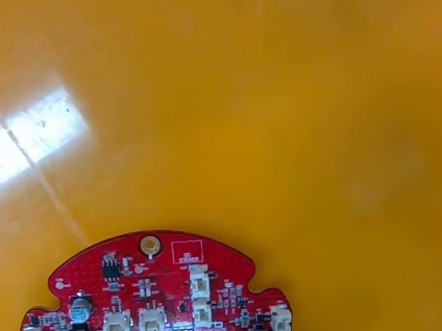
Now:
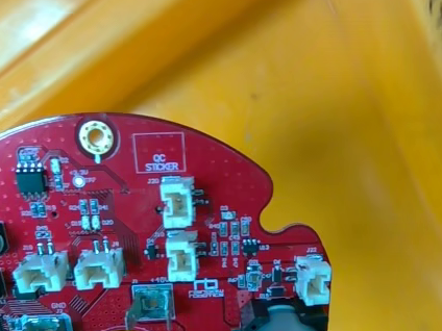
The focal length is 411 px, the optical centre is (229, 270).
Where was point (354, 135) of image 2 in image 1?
[416, 3]
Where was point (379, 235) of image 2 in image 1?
out of view
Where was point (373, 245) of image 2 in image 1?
[433, 188]
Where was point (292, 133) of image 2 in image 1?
out of view
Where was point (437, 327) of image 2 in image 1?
out of view
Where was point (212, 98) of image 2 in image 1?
out of view
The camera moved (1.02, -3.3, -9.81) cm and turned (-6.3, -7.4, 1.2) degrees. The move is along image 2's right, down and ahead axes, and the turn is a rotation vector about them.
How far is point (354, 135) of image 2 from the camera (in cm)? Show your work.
In image 1: (416, 3)
Lens distortion: too large to triangulate
Depth: about 21.1 cm
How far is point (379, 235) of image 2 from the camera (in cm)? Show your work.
In image 1: out of view, so can't triangulate
Depth: about 23.0 cm
